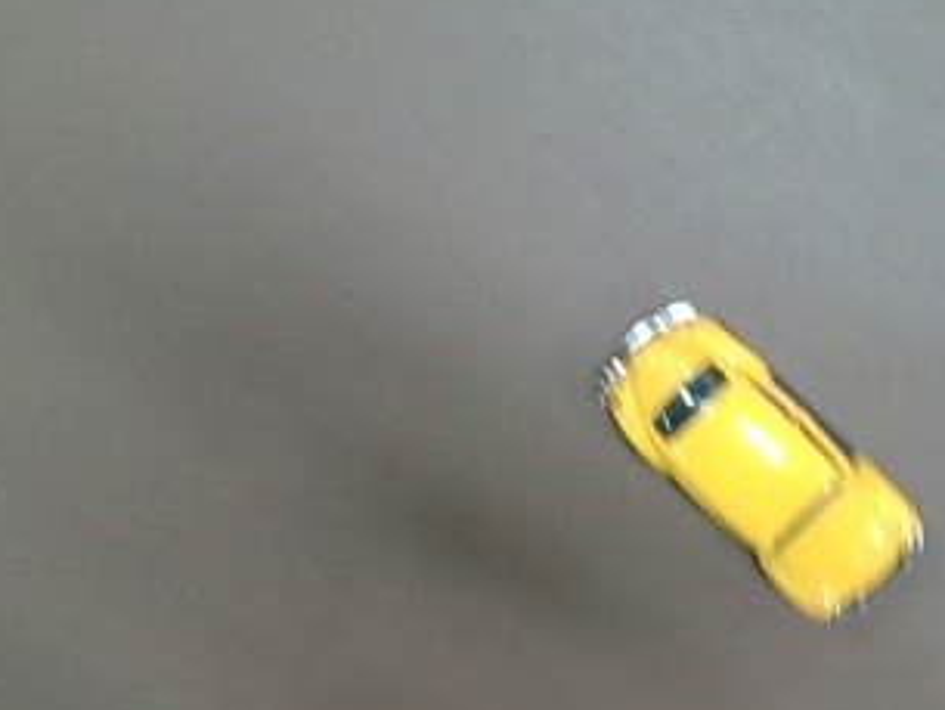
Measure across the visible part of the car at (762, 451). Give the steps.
Actual size ~ 4.3 cm
Edge pixels: (704, 512), (806, 407)
Size in pixels = sqrt((806 - 704)**2 + (512 - 407)**2) = 146 px
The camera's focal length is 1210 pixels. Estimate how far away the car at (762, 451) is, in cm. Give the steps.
Depth = focal length * actual size / size in pixels = 1210 * 4.3 / 146 = 35.6 cm
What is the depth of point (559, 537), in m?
0.391
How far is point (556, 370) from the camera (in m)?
0.377
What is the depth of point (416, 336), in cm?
37.7
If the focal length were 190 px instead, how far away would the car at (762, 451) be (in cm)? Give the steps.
Depth = focal length * actual size / size in pixels = 190 * 4.3 / 146 = 5.6 cm
